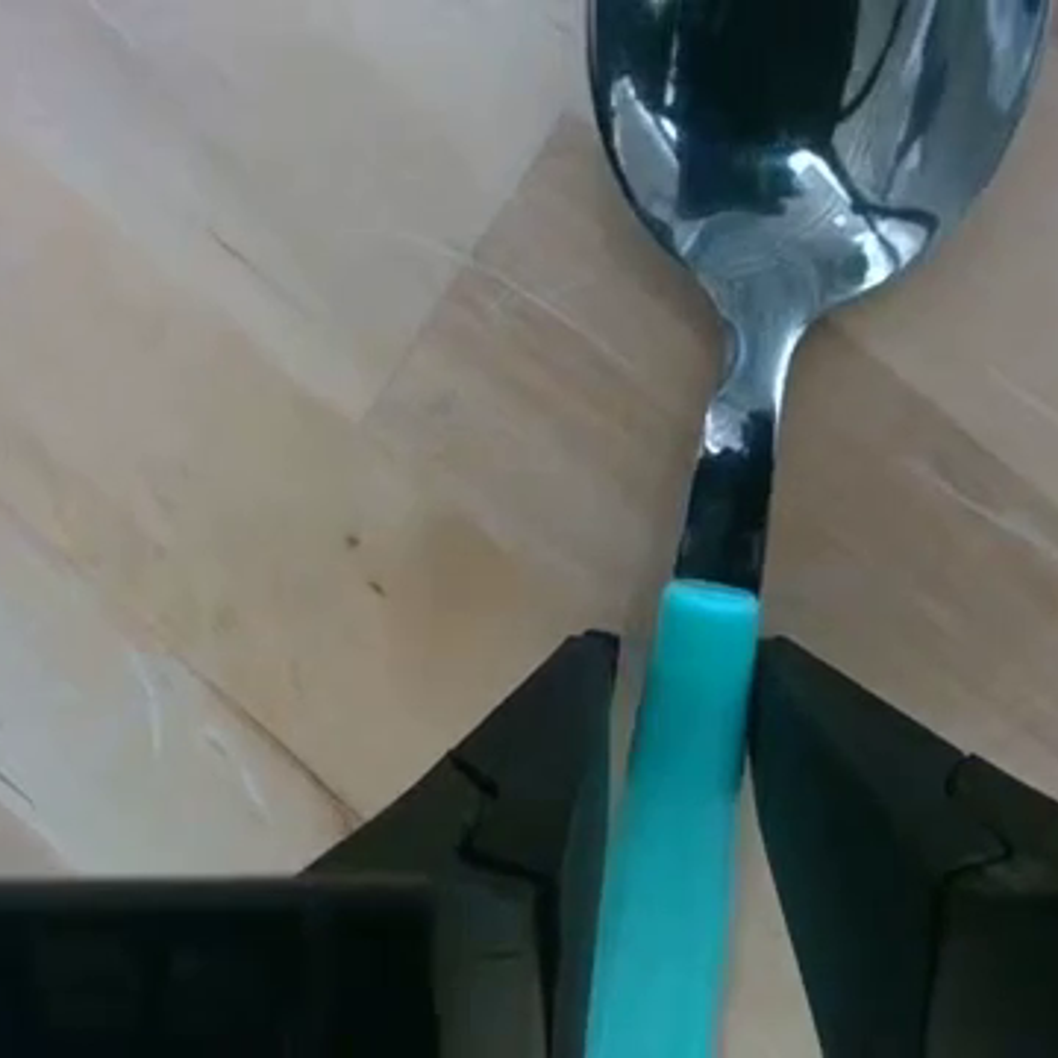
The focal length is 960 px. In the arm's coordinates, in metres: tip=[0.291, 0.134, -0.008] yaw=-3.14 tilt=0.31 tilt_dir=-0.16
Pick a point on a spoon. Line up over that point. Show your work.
Spoon: pixel (762, 265)
Spot straight below the gripper: (701, 690)
Error right in the image ≈ 0.005 m
Error up in the image ≈ 0.047 m
Image right, in the arm's axes = (cos(yaw), sin(yaw)) = (cos(-3.14), sin(-3.14)) = (-1.000, -0.002)
Image up, in the arm's axes = (-sin(yaw), cos(yaw)) = (0.002, -1.000)
Move = error right × image right + error up × image up = 0.005 × (-1.000, -0.002) + 0.047 × (0.002, -1.000) = (-0.005, -0.047) m
Goal = tip + move = (0.291, 0.134) + (-0.005, -0.047) = (0.286, 0.087) m
Length of the move = √((-0.005)² + (-0.047)²) = 0.047 m
Lined up to begin with (within 0.02 m)? 0.047 ≥ 0.02, so no
